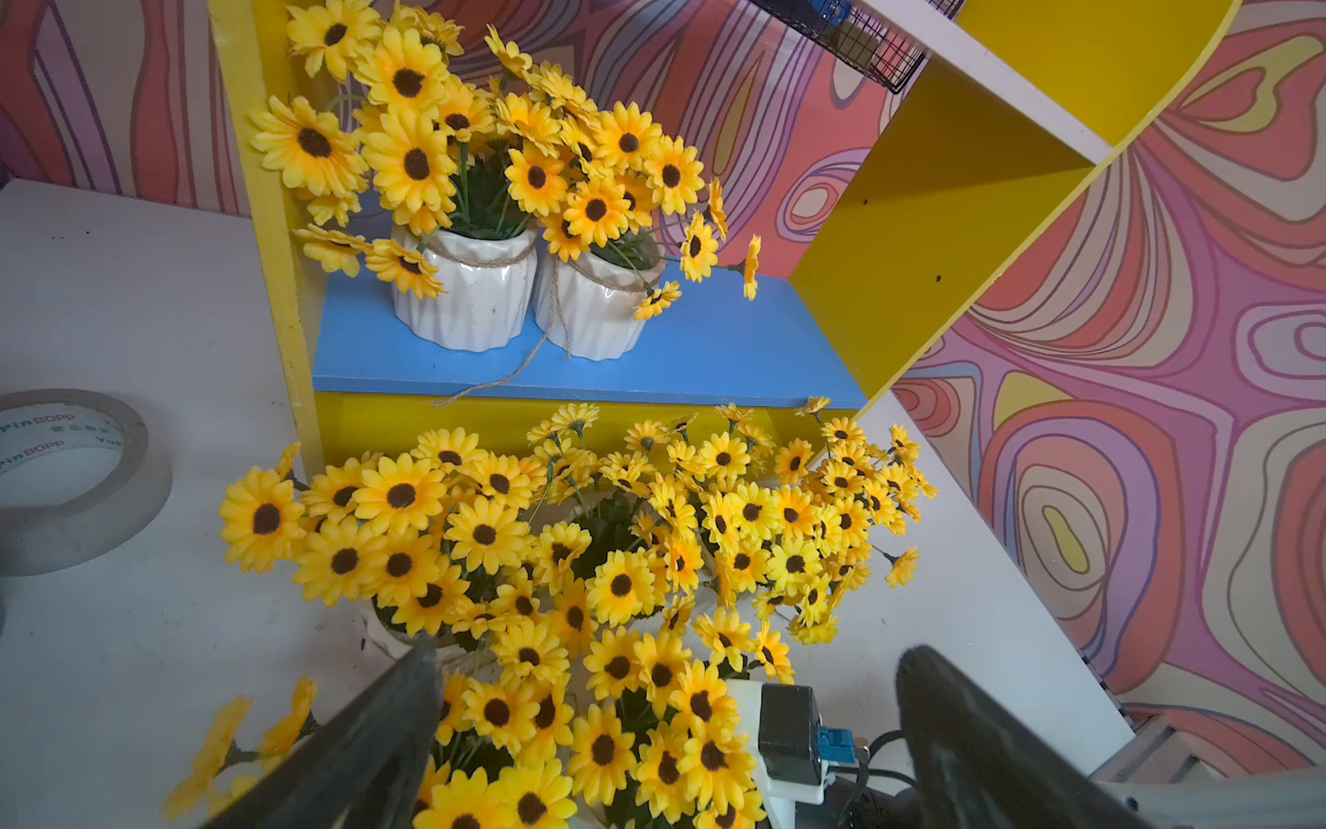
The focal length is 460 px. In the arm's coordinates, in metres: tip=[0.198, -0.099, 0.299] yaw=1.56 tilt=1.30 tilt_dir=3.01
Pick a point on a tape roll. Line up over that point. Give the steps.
Tape roll: at (121, 476)
Going straight down, the gripper lands at: (514, 797)
Gap right in the picture ≈ -0.257 m
Gap up in the picture ≈ 0.145 m
Picture right, in the arm's axes = (cos(yaw), sin(yaw)) = (cos(1.56), sin(1.56)) = (0.011, 1.000)
Picture up, in the arm's axes = (-sin(yaw), cos(yaw)) = (-1.000, 0.011)
Move = gap right × picture right + gap up × picture up = -0.257 × (0.011, 1.000) + 0.145 × (-1.000, 0.011) = (-0.148, -0.255) m
New position = tip + move = (0.198, -0.099) + (-0.148, -0.255) = (0.050, -0.354) m
Distance to move = √((-0.148)² + (-0.255)²) = 0.295 m
Lined up already (within 0.02 m)? 0.295 ≥ 0.02, so no
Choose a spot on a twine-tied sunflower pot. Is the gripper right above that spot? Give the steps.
Twine-tied sunflower pot: at (472, 318)
Going straight down, the gripper lands at: (514, 797)
Gap right in the picture ≈ -0.087 m
Gap up in the picture ≈ 0.220 m
Picture right, in the arm's axes = (cos(yaw), sin(yaw)) = (cos(1.56), sin(1.56)) = (0.011, 1.000)
Picture up, in the arm's axes = (-sin(yaw), cos(yaw)) = (-1.000, 0.011)
Move = gap right × picture right + gap up × picture up = -0.087 × (0.011, 1.000) + 0.220 × (-1.000, 0.011) = (-0.221, -0.085) m
New position = tip + move = (0.198, -0.099) + (-0.221, -0.085) = (-0.023, -0.184) m
Distance to move = √((-0.221)² + (-0.085)²) = 0.237 m
Lined up (within 0.02 m)? 0.237 ≥ 0.02, so no
